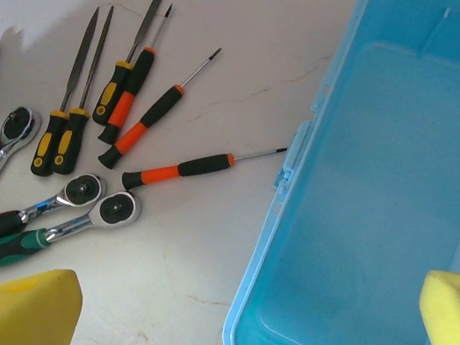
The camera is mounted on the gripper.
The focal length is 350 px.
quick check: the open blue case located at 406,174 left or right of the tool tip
Right.
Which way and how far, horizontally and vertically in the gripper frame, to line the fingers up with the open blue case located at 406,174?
Right: 11.8 cm / down: 5.1 cm.
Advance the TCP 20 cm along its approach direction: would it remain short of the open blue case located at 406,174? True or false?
False.
